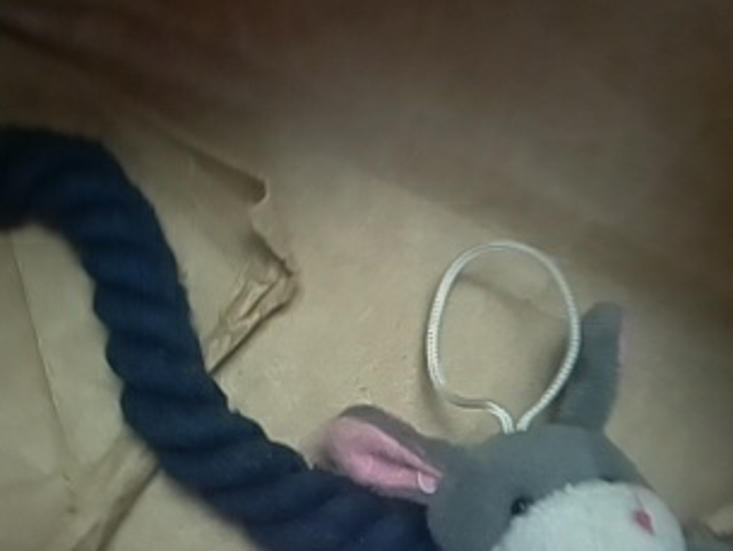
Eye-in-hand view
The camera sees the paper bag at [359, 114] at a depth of 0.172m.
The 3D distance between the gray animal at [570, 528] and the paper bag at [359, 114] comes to 0.096m.
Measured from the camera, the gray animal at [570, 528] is 0.118m away.
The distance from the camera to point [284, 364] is 0.162m.
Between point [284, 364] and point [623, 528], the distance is 0.075m.
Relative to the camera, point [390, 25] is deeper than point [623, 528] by 0.042m.
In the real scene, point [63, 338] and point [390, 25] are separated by 0.089m, point to point.
